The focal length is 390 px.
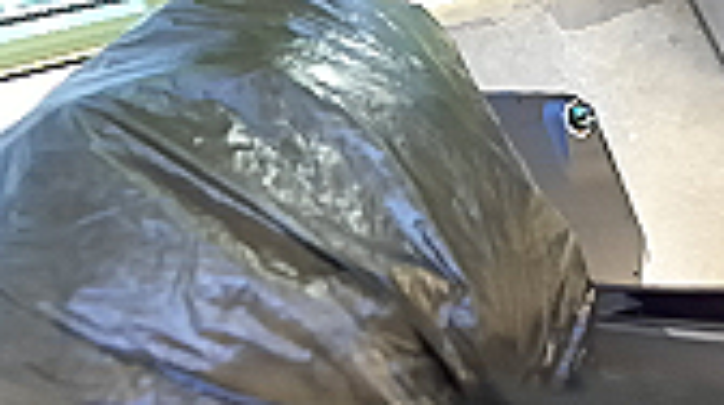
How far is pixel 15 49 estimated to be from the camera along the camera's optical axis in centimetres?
64.0

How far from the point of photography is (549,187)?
0.54 m

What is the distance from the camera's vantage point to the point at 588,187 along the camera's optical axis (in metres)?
0.56

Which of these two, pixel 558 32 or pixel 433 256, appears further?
pixel 558 32

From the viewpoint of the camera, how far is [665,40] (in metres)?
1.22

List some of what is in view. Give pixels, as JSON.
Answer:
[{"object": "dark trash bag", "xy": [282, 204]}]

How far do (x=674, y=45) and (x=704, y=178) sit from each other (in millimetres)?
455

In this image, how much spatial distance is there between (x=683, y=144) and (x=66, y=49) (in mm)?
1472

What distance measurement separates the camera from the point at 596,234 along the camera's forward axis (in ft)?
1.78

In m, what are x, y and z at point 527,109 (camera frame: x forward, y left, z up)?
(0.576, -0.245, 0.137)

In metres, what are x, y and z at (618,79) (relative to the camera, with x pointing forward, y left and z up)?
(1.117, -0.734, 0.353)

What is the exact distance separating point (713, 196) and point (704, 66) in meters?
0.42

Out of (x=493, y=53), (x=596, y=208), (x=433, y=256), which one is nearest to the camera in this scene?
(x=433, y=256)

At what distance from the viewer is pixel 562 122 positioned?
0.57 m

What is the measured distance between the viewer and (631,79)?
3.690 feet

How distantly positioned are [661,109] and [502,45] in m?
0.52

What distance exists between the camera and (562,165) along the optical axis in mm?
558
